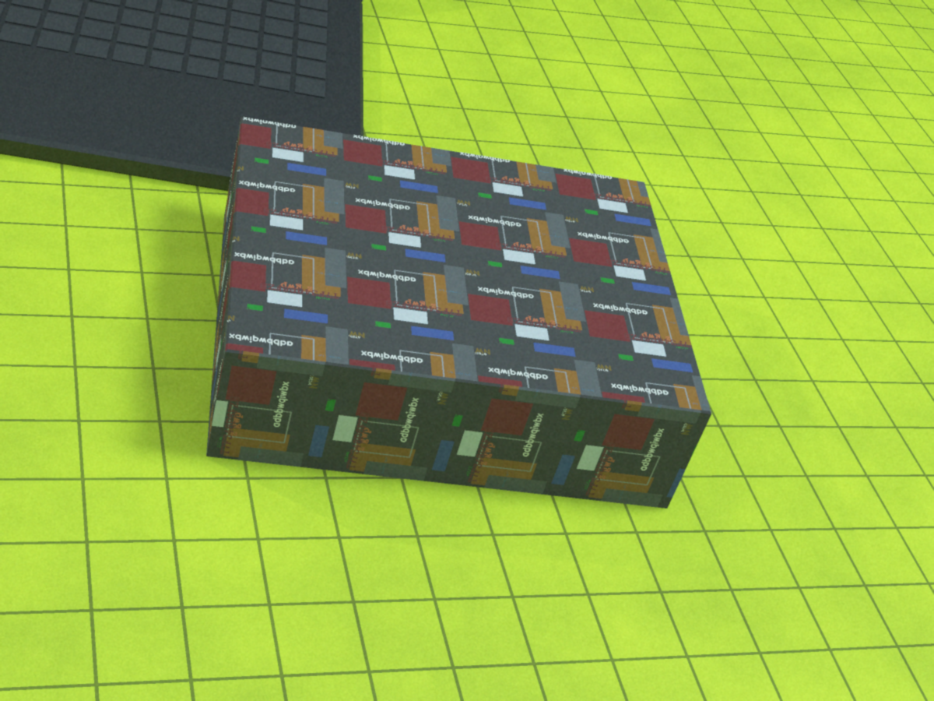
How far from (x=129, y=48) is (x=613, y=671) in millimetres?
426

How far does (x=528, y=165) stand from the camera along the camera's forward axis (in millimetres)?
712

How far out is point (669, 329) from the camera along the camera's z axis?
640mm

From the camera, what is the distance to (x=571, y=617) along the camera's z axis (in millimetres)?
582

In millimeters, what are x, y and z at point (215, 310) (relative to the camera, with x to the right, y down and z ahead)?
(-111, -18, 668)

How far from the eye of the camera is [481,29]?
927 mm

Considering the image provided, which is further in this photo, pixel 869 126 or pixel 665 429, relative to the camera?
pixel 869 126

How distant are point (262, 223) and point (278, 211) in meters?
0.012

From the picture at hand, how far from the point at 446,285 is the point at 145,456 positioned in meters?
0.140

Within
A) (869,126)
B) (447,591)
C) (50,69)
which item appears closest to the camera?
(447,591)

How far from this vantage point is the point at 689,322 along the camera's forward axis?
0.747m

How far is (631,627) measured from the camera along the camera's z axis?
1.920 feet

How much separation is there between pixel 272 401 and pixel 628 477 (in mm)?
152

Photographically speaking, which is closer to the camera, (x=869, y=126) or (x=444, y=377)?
(x=444, y=377)

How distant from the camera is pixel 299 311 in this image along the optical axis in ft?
1.936

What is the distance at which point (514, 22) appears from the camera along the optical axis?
3.099 feet

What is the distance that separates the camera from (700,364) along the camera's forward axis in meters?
0.723

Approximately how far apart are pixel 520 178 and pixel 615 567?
19.5cm

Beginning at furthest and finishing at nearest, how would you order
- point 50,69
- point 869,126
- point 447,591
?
1. point 869,126
2. point 50,69
3. point 447,591

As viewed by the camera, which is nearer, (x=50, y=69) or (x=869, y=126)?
(x=50, y=69)

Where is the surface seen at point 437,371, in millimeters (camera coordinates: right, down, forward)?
(-11, 8, 583)

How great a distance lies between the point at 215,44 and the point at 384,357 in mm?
305

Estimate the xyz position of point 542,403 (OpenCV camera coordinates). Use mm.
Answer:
(30, 21, 594)
